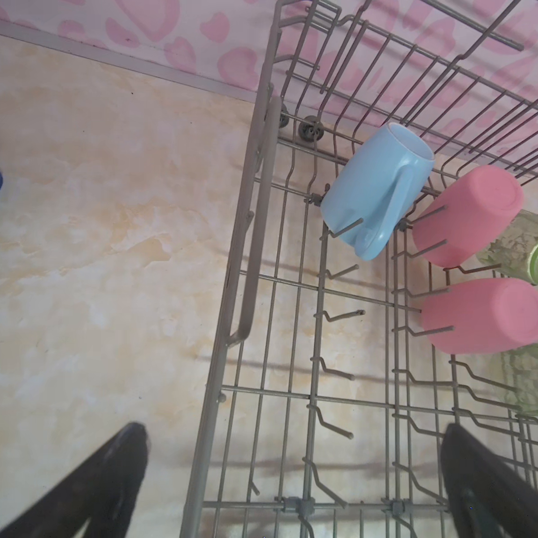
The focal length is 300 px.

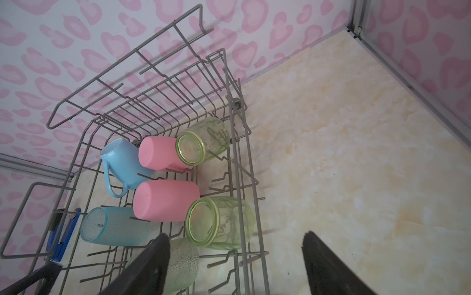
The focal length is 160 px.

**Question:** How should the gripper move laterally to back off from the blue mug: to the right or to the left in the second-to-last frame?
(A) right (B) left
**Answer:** B

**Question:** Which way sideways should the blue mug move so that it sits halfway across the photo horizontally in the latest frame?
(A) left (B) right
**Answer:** B

